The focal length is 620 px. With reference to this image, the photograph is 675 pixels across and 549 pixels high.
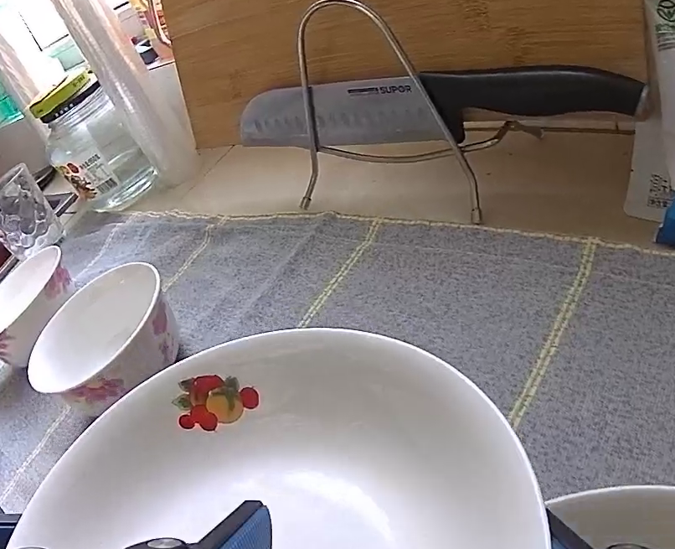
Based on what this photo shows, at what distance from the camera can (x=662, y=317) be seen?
0.269 m

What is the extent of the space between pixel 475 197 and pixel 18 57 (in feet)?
1.827

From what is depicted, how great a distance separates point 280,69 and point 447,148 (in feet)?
0.442

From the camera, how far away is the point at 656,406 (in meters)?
0.236

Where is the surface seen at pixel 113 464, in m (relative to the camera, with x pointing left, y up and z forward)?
(0.073, -0.058, 0.185)

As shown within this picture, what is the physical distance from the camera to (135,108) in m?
0.582

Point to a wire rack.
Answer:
[425,100]

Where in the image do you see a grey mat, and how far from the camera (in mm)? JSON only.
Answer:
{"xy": [669, 335], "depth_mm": 259}

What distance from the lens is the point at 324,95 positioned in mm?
411

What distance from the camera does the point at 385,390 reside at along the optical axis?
165 millimetres

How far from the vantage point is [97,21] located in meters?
0.525

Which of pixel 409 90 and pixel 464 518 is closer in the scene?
pixel 464 518

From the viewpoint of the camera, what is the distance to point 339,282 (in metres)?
0.388

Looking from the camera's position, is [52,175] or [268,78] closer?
[268,78]

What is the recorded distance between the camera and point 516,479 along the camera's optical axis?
0.393 ft

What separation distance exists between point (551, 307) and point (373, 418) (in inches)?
6.71

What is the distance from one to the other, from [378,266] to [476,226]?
0.065 m

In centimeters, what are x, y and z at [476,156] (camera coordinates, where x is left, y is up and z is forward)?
(-9.7, 8.6, 43.7)

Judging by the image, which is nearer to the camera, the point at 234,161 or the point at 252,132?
the point at 252,132
